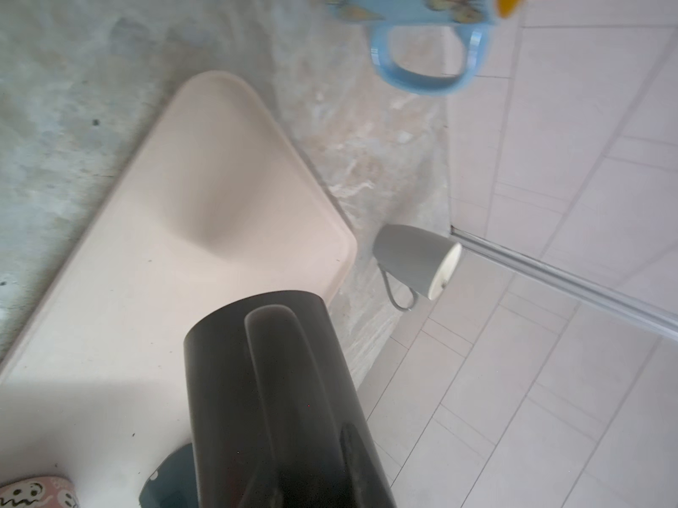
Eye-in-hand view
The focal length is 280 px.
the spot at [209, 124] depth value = 173 millimetres
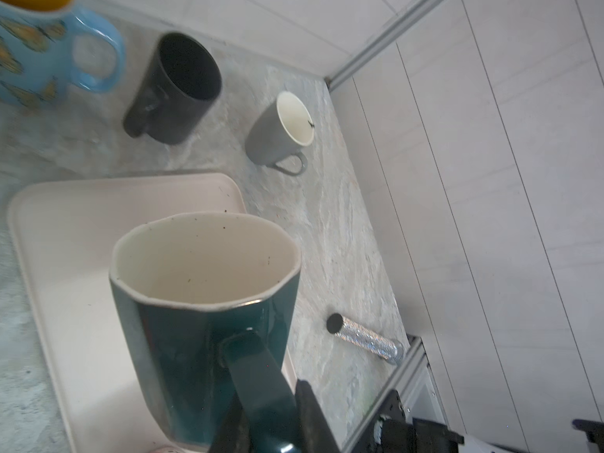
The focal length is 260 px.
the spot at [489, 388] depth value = 714 millimetres
